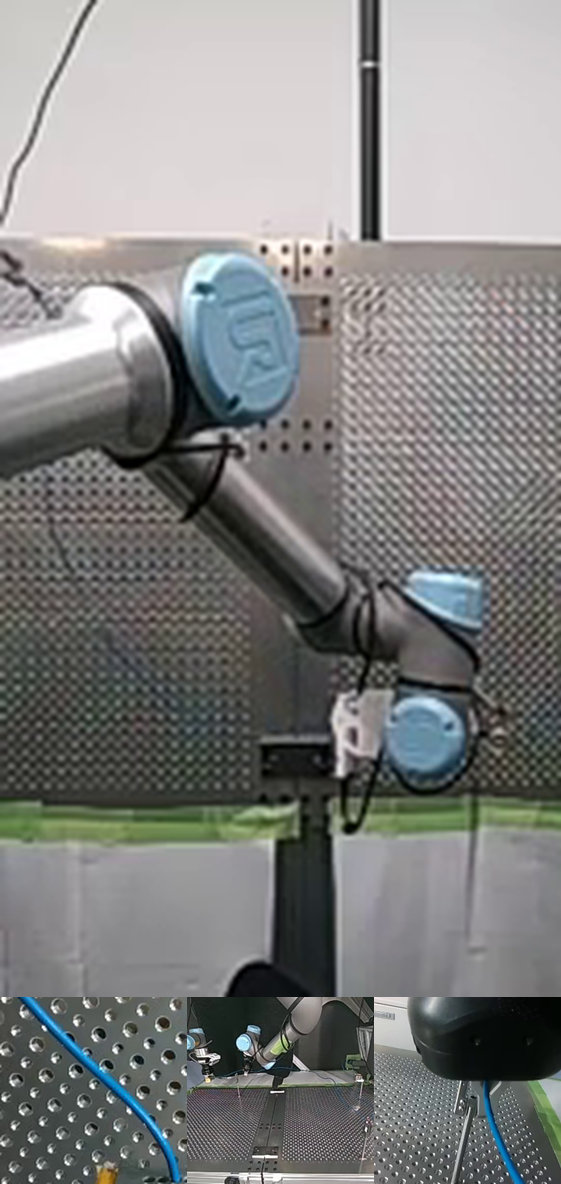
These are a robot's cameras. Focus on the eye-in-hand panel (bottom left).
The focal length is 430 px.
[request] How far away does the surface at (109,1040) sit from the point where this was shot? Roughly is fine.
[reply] I'd say 0.27 m.
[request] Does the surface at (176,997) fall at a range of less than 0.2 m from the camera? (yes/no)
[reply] no
